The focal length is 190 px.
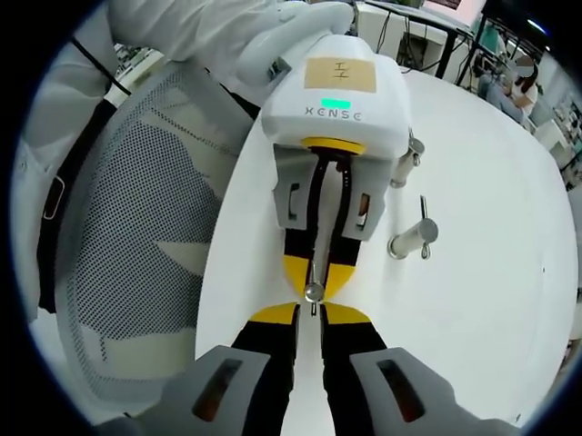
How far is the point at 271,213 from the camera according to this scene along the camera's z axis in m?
0.21

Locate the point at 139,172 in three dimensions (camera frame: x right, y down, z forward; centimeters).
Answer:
(-18.3, -5.4, 15.4)

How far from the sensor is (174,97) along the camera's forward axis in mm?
165

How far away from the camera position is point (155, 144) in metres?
0.17

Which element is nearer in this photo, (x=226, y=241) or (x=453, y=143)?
(x=226, y=241)

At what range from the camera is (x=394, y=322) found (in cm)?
15.5

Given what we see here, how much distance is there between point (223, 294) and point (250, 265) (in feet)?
0.15

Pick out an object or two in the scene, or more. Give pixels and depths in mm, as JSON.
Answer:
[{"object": "tan label", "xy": [338, 74], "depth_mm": 52}, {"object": "green light", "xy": [338, 102], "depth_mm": 54}]

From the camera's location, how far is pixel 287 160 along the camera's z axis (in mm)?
128

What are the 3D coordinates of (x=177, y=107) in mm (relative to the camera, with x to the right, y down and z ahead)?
(-159, -143, 177)

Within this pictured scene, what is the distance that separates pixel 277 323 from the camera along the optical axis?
0.08 metres

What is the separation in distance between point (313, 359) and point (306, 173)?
0.551 feet

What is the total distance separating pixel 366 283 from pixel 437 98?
1.319 ft

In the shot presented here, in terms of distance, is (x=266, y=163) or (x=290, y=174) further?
(x=266, y=163)

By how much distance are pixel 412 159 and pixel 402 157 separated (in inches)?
0.55

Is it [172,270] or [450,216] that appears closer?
[450,216]

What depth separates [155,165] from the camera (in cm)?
17.3

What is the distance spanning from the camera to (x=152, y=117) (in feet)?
0.49
